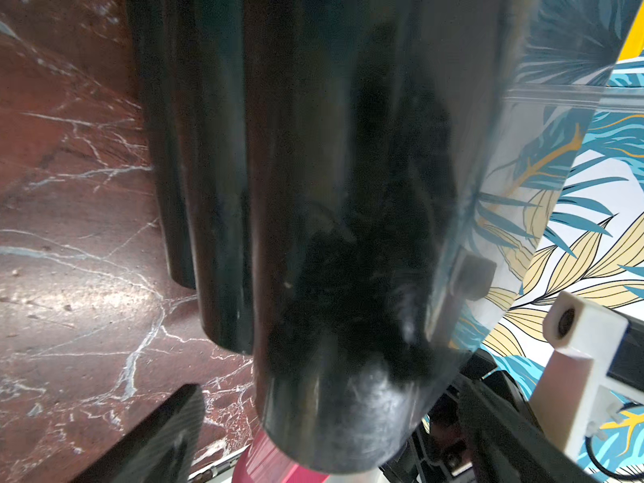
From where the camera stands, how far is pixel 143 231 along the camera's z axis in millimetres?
187

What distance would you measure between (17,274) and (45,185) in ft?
0.163

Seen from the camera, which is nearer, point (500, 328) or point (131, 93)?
point (131, 93)

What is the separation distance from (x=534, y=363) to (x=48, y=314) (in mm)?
854

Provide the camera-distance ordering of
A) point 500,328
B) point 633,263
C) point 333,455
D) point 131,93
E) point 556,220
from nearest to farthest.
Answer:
point 333,455 → point 131,93 → point 633,263 → point 556,220 → point 500,328

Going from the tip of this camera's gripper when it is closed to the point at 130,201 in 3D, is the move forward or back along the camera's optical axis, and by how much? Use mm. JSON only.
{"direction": "forward", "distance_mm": 81}

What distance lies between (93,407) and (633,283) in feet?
2.887

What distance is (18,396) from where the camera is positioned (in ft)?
0.571

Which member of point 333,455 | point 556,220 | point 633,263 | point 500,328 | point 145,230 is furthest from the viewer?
point 500,328

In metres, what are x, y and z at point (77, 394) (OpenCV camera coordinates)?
(-0.173, 0.101, 0.196)

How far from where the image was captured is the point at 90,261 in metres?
0.174

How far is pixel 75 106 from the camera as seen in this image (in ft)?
0.480

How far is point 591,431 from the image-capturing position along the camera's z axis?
15.1 centimetres

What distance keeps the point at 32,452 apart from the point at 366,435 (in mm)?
252

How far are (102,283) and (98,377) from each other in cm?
7.2

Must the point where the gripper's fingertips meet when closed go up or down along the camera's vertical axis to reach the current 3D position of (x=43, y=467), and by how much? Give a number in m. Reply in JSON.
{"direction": "down", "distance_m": 0.100}

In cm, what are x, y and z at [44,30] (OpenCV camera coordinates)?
(-13.1, -9.3, 13.1)

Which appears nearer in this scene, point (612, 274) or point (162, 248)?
point (162, 248)

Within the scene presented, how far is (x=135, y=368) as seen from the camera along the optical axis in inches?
8.56

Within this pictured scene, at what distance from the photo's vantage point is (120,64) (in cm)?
15.2

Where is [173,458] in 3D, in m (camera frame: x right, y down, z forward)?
(-0.044, 0.061, 0.082)

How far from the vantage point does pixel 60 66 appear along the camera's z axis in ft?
0.453

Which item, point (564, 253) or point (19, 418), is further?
point (564, 253)

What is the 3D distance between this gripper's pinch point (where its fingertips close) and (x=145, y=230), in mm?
165

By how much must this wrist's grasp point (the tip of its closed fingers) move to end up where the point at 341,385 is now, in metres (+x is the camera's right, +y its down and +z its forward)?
(0.002, -0.014, -0.024)

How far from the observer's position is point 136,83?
0.521 feet

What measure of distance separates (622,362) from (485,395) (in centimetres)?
12.2
